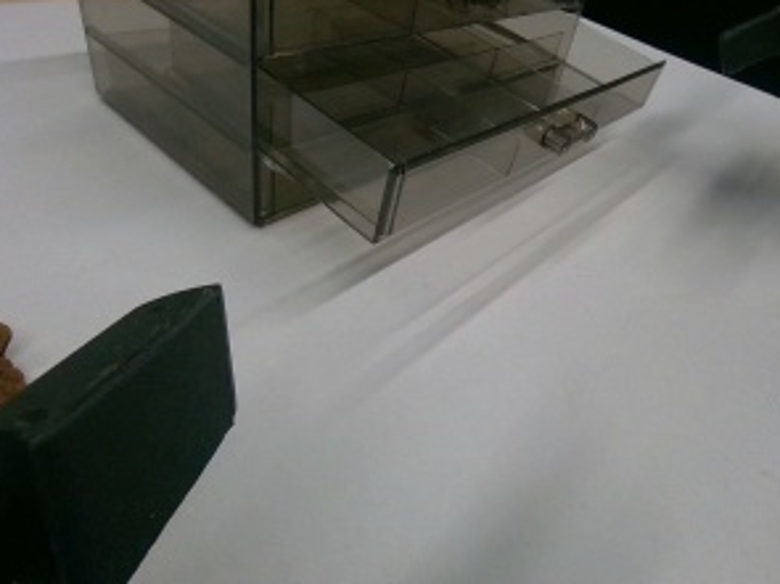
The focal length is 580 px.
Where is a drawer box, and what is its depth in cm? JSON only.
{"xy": [363, 80], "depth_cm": 24.2}
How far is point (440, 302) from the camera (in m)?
0.234
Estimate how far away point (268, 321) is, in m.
0.208
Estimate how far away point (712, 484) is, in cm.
19.6
